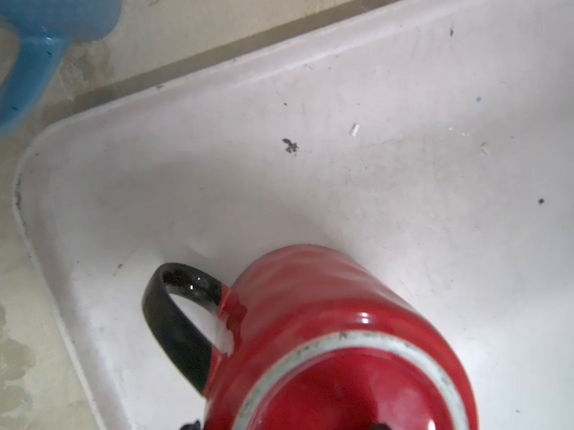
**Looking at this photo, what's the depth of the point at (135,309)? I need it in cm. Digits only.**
16.3

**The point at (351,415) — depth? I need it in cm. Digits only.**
8.7

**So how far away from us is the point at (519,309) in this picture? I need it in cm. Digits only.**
17.9

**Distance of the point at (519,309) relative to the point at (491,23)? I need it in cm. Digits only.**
13.6

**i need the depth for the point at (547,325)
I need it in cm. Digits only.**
18.1

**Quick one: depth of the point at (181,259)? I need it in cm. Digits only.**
16.1

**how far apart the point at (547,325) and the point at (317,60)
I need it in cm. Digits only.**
17.8

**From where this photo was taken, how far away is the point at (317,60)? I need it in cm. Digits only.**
15.3

